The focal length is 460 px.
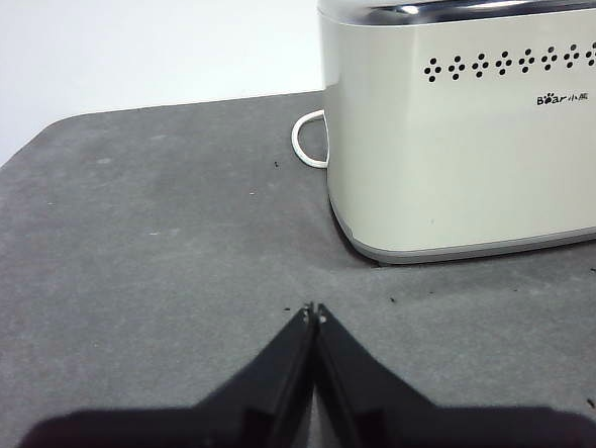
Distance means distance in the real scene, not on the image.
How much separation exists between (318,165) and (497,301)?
0.868ft

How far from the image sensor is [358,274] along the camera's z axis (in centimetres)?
34.3

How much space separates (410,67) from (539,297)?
0.176 metres

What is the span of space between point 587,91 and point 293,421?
0.274m

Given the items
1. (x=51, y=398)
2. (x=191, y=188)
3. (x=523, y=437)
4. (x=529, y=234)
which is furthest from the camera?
(x=191, y=188)

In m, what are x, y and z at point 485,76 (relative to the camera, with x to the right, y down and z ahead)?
(0.106, -0.084, 0.258)

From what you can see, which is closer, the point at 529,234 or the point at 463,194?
the point at 463,194

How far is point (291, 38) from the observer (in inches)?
29.09

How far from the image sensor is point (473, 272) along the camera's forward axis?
0.332 meters

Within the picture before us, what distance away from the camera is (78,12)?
0.683 m

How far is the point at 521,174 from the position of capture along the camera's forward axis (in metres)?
0.294

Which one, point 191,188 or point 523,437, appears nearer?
point 523,437

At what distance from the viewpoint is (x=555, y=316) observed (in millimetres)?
288

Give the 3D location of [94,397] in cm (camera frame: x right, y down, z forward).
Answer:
(-11.9, 10.2, 27.4)

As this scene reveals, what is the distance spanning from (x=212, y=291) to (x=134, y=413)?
0.956ft

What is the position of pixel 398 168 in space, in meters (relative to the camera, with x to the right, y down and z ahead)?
(0.064, -0.035, 0.290)

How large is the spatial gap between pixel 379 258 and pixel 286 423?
262 mm

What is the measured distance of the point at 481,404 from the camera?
242 mm

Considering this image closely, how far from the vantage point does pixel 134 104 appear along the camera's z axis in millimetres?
761

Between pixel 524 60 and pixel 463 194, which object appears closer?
pixel 524 60

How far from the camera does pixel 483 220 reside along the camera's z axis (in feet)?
1.024

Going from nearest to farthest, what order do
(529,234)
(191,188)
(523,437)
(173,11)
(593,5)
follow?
(523,437), (593,5), (529,234), (191,188), (173,11)
